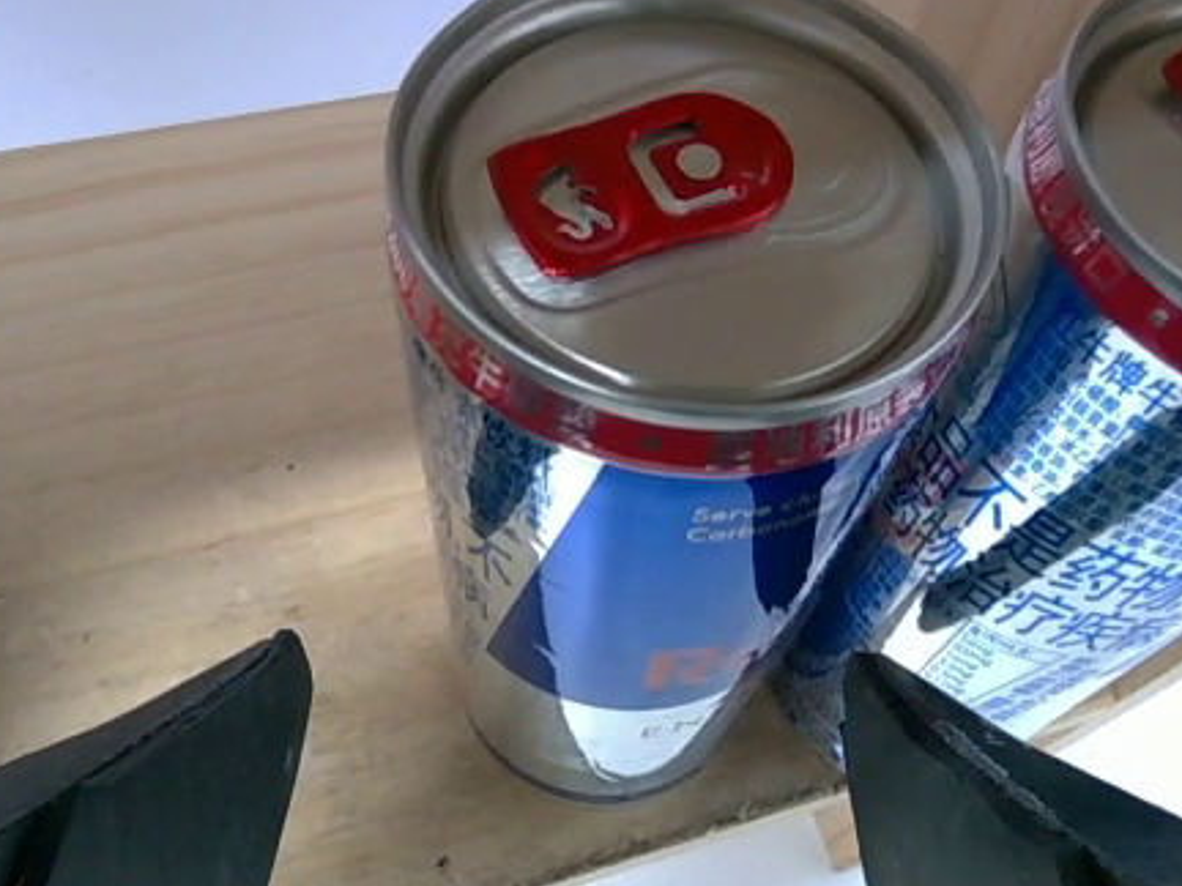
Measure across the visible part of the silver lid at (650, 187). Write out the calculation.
Physical size ≈ 5.1 cm
Opposite edges: (395, 187), (1000, 187)
Apparent size = 1000 - 395 = 605 px
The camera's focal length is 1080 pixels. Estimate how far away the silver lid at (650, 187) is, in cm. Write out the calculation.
Depth = focal length · physical size / apparent size = 1080 · 5.1 / 605 = 9.1 cm
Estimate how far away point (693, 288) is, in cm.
8.5
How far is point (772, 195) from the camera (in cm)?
8.8
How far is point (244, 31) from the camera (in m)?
0.411
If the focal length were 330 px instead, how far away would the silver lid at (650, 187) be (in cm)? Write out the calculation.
Depth = focal length · physical size / apparent size = 330 · 5.1 / 605 = 2.8 cm
